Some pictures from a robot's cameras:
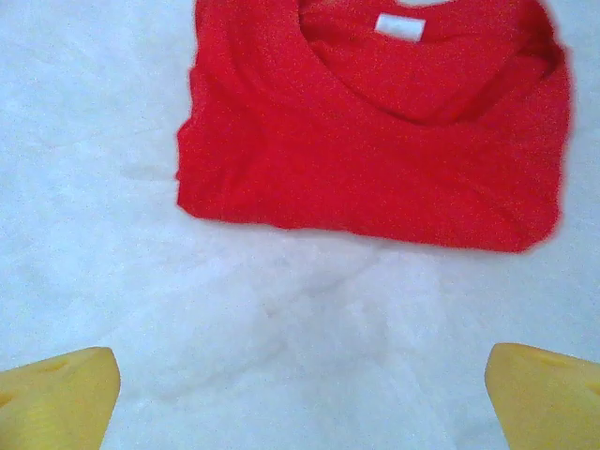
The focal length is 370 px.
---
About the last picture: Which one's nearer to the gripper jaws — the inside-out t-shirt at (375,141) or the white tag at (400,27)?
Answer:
inside-out t-shirt
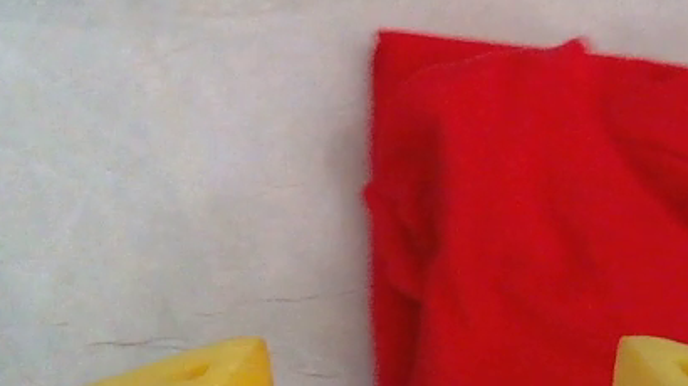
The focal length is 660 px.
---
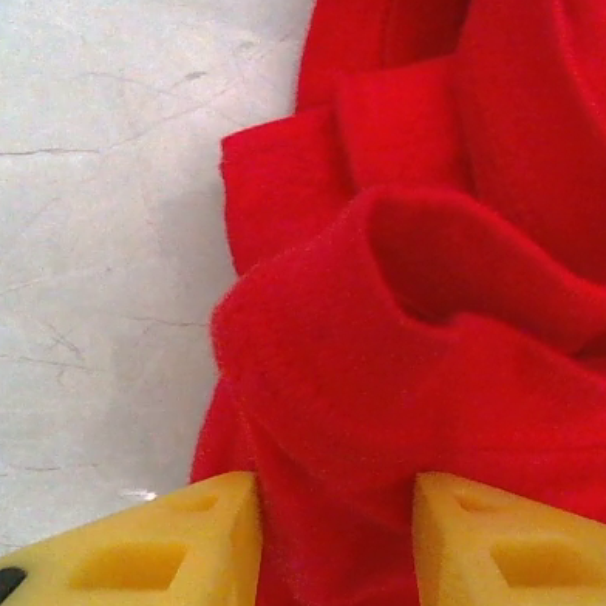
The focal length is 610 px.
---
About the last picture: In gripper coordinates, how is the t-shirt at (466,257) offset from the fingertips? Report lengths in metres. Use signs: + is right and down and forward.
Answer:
(0.020, -0.033, 0.018)
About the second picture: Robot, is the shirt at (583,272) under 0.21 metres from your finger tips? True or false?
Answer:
True
